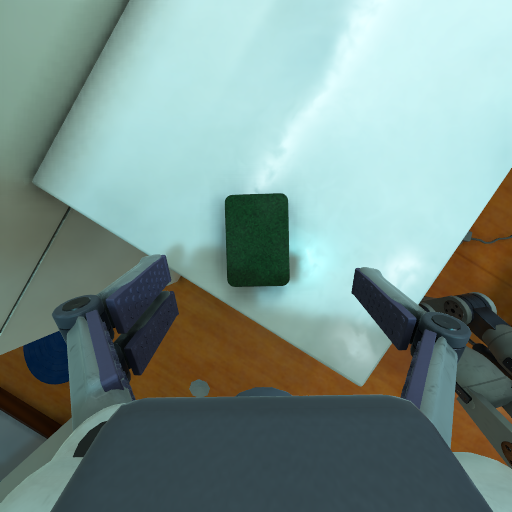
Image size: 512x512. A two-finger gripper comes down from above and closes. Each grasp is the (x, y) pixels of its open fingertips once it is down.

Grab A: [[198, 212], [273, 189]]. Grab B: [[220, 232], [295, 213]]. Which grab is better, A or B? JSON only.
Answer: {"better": "B", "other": "slips"}

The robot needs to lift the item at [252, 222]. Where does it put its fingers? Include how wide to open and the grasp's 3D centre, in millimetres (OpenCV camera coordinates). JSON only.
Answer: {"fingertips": [[220, 241], [296, 240]], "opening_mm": 86, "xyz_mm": [3, -17, 234]}

